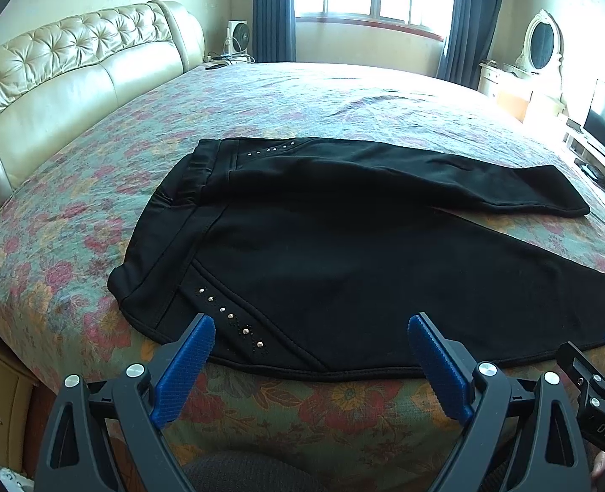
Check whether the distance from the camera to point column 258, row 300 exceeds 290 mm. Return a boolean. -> false
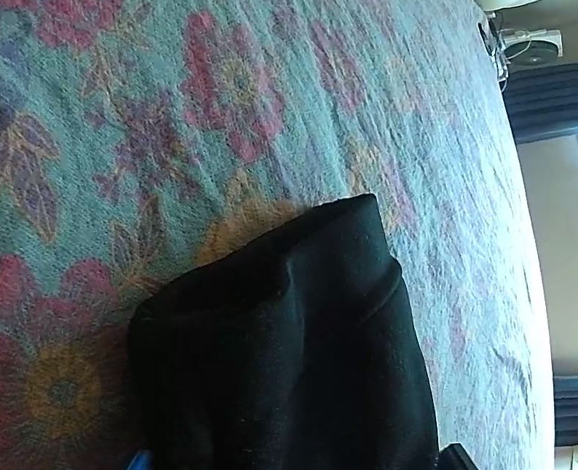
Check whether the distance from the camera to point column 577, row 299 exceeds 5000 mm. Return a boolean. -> false
